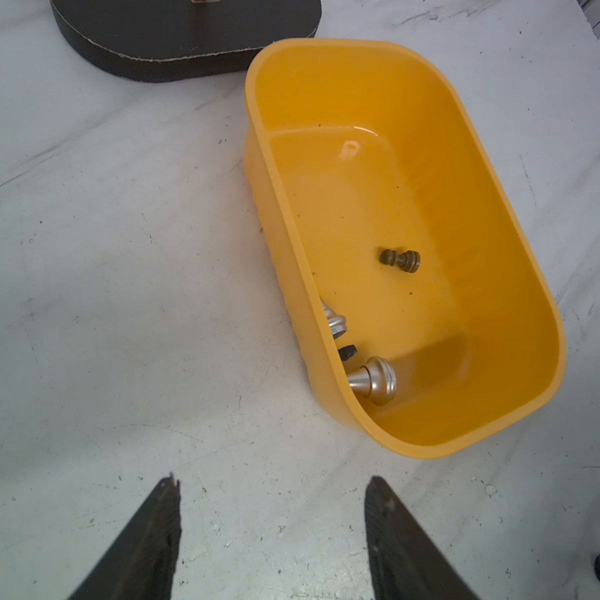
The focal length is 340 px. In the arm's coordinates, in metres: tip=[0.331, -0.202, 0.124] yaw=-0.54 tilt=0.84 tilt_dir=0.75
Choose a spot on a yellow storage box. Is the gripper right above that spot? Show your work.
Yellow storage box: at (392, 182)
Where the gripper would land: (205, 455)
Gap right in the image ~ 0.142 m
Gap up in the image ~ 0.195 m
Image right, in the arm's axes = (cos(yaw), sin(yaw)) = (cos(-0.54), sin(-0.54)) = (0.858, -0.514)
Image up, in the arm's axes = (-sin(yaw), cos(yaw)) = (0.514, 0.858)
Move = gap right * image right + gap up * image up = 0.142 * (0.858, -0.514) + 0.195 * (0.514, 0.858) = (0.222, 0.094) m
Goal = tip + move = (0.331, -0.202) + (0.222, 0.094) = (0.553, -0.108) m
Distance to move = sqrt(0.222**2 + 0.094**2) = 0.241 m
Lined up (within 0.02 m)? 0.241 >= 0.02, so no
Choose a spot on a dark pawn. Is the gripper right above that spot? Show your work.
Dark pawn: at (400, 260)
Where the gripper would land: (205, 455)
Gap right in the image ~ 0.136 m
Gap up in the image ~ 0.125 m
Image right, in the arm's axes = (cos(yaw), sin(yaw)) = (cos(-0.54), sin(-0.54)) = (0.858, -0.514)
Image up, in the arm's axes = (-sin(yaw), cos(yaw)) = (0.514, 0.858)
Move = gap right * image right + gap up * image up = 0.136 * (0.858, -0.514) + 0.125 * (0.514, 0.858) = (0.181, 0.037) m
Goal = tip + move = (0.331, -0.202) + (0.181, 0.037) = (0.512, -0.165) m
Distance to move = sqrt(0.181**2 + 0.037**2) = 0.185 m
Lined up (within 0.02 m)? 0.185 >= 0.02, so no
